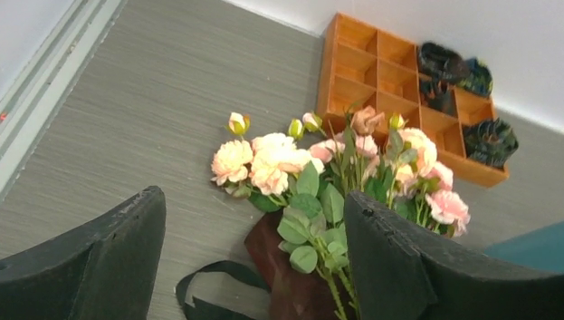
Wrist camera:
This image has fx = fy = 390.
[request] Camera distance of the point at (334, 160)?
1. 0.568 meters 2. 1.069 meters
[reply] 1
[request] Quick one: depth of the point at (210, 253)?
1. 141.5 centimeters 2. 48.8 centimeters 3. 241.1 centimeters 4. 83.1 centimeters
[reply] 2
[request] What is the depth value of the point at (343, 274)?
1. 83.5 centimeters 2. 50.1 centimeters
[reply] 2
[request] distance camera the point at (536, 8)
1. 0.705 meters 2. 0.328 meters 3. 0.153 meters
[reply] 1
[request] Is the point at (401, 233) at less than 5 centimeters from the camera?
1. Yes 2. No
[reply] 2
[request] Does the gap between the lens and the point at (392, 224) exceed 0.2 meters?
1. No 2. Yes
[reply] 1
